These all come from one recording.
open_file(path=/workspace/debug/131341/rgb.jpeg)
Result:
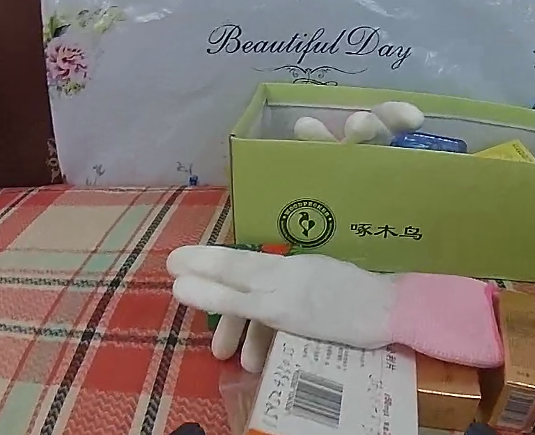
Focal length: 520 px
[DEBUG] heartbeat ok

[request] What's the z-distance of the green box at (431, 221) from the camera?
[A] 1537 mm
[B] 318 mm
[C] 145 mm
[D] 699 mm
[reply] [B] 318 mm
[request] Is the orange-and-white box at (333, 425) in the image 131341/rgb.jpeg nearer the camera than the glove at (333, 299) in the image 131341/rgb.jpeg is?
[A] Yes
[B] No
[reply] [A] Yes
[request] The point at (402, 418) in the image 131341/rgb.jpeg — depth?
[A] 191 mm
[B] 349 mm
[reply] [A] 191 mm
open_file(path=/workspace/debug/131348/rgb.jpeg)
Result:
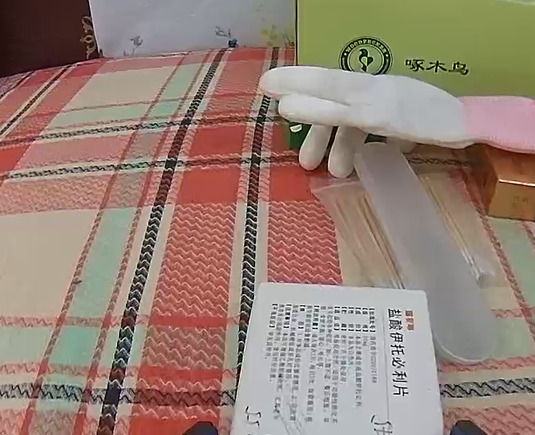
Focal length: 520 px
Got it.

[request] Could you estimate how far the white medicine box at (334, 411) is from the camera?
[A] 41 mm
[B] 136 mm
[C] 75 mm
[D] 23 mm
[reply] [B] 136 mm
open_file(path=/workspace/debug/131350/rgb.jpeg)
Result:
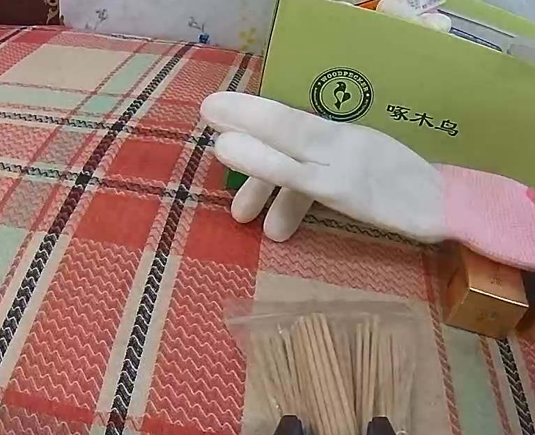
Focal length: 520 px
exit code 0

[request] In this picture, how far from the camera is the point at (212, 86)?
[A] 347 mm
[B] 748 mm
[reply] [A] 347 mm
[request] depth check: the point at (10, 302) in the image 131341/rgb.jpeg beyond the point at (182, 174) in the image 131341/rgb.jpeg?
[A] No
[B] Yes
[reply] [A] No
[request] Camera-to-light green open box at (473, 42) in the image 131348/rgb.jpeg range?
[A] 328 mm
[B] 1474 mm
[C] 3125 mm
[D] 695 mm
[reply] [A] 328 mm
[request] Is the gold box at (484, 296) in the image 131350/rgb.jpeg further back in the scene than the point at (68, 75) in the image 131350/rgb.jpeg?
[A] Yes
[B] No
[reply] [B] No
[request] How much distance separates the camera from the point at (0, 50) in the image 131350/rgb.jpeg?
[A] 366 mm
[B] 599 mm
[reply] [A] 366 mm
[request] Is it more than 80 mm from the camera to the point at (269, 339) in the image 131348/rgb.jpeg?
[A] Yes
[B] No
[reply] [A] Yes
